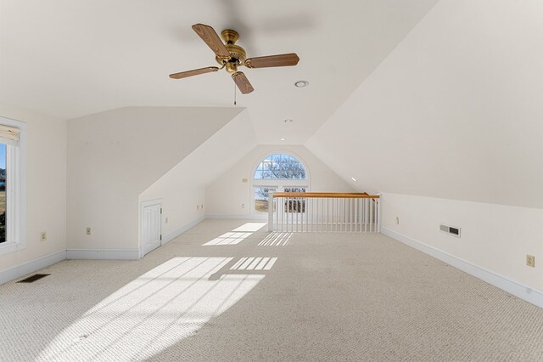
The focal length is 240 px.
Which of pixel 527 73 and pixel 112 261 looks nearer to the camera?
pixel 527 73

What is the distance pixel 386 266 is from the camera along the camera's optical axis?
3.46m

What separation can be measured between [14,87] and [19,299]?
7.20 feet

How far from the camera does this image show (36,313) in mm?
2174

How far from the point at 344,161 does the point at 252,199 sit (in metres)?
3.29

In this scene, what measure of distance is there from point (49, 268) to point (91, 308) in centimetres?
168

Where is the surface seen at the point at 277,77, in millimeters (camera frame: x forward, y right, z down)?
(2643, 70, -1141)

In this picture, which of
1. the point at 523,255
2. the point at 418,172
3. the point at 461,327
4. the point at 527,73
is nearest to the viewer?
the point at 527,73

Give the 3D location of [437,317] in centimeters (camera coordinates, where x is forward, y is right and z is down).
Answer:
(214, 149, 122)

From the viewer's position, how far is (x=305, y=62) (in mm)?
2301

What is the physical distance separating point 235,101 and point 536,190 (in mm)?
3360

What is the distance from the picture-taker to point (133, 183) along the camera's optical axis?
3645 millimetres

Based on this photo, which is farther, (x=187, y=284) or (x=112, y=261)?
(x=112, y=261)

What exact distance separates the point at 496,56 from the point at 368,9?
89cm

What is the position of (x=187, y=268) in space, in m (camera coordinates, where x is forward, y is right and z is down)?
(3.37, -1.18, 1.23)

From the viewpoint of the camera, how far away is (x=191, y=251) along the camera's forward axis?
4.18m

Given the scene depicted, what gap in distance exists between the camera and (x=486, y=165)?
244cm

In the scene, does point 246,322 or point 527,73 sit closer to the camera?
point 527,73

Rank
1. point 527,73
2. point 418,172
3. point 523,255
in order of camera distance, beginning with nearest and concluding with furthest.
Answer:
point 527,73 < point 523,255 < point 418,172

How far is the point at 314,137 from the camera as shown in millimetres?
5613

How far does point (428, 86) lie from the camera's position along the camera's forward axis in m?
2.18

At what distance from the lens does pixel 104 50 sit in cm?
203

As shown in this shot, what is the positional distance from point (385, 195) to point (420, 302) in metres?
3.36
